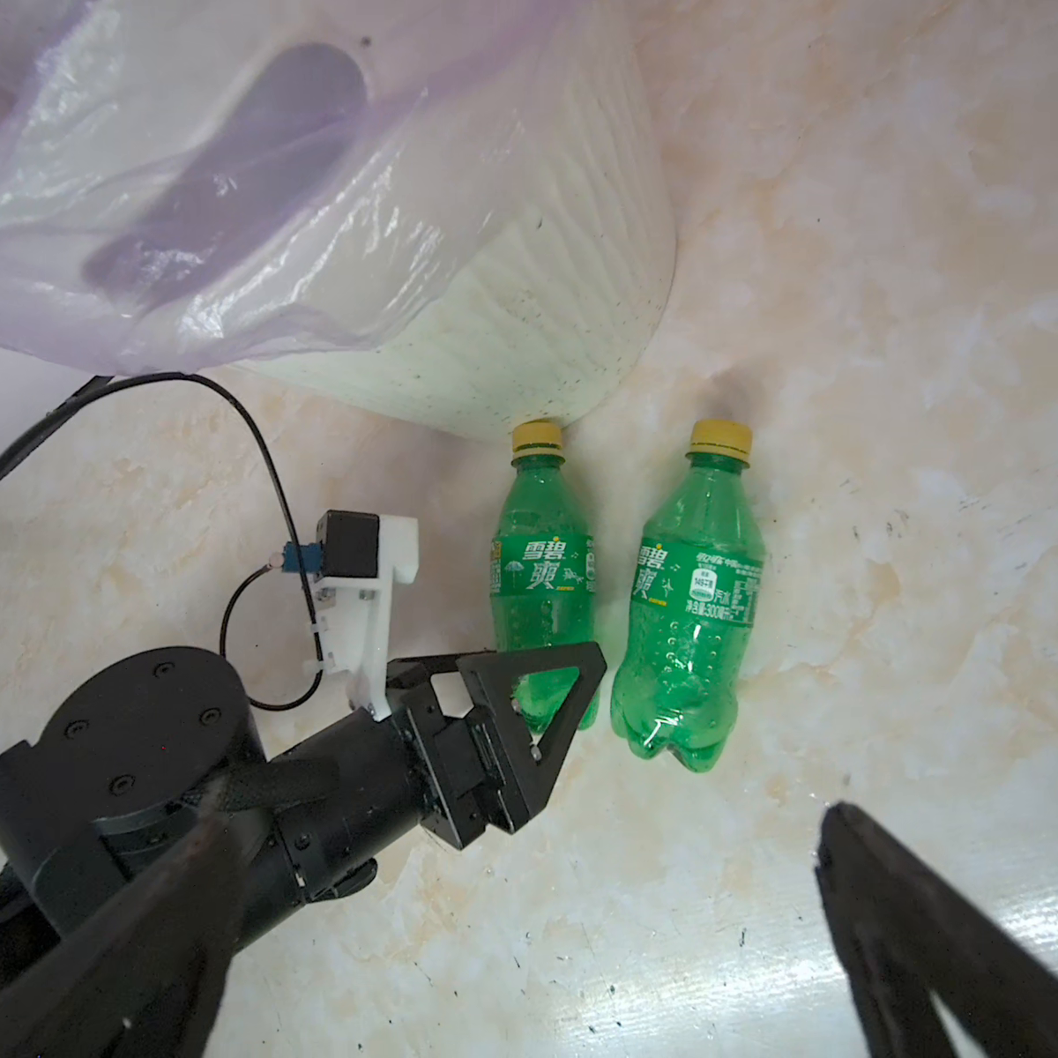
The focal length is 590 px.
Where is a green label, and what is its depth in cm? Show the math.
Pixel: (697, 582)
Endpoints: (637, 568), (756, 594)
Apparent size = sqrt((756 - 637)**2 + (594 - 568)**2) = 122 px
Actual size ~ 5.7 cm
Distance from the camera = focal length * actual size / apparent size = 590 * 5.7 / 122 = 27.6 cm
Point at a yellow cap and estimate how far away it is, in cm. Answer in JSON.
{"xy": [721, 438], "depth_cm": 29.7}
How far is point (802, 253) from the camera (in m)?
0.333
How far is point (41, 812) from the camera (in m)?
0.168
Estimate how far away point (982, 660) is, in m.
0.277
